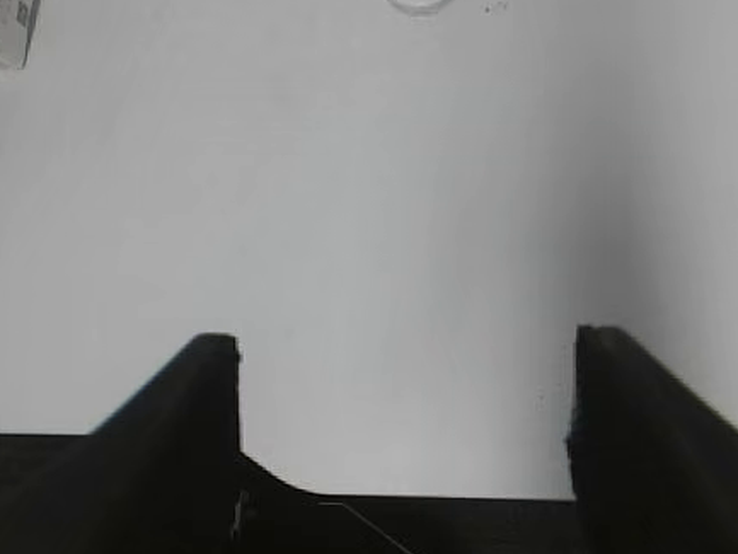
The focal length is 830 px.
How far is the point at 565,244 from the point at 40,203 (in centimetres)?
25.8

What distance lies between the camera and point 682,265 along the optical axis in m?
0.375

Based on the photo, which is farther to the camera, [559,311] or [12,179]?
[12,179]

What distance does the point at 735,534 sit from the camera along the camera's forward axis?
72 millimetres

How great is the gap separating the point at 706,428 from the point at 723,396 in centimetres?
30.4

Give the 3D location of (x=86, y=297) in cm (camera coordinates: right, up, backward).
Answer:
(-13.6, -0.9, -41.6)

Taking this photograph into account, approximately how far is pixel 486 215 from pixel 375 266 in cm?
5.8

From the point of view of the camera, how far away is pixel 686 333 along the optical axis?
37.2 cm

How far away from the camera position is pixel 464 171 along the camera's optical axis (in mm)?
395

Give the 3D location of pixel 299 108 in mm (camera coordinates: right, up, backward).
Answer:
(-35, 84, -411)

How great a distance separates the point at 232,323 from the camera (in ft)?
1.324

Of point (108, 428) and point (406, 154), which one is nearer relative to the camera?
point (108, 428)

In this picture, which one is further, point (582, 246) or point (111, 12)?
point (111, 12)

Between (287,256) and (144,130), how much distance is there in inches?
3.89

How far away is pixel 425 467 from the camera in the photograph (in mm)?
382

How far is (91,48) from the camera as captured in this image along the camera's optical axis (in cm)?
43.2

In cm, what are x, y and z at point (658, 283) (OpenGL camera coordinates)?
(13.2, -0.3, -37.6)

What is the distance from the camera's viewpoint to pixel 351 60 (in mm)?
410

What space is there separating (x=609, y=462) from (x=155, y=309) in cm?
33.4

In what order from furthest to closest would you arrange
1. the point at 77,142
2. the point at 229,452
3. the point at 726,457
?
the point at 77,142 → the point at 229,452 → the point at 726,457

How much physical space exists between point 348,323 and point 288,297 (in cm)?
3.1

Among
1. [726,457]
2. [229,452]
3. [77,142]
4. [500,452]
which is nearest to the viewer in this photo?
[726,457]

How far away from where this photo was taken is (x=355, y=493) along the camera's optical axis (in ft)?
1.266
